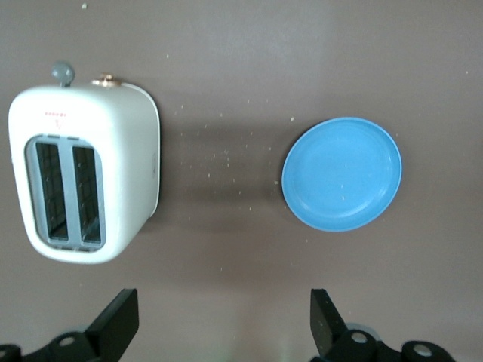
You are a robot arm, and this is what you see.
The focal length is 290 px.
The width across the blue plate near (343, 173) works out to 200 millimeters.
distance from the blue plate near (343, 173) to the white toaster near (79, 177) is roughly 397 millimeters
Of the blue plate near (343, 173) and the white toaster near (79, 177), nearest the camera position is the white toaster.
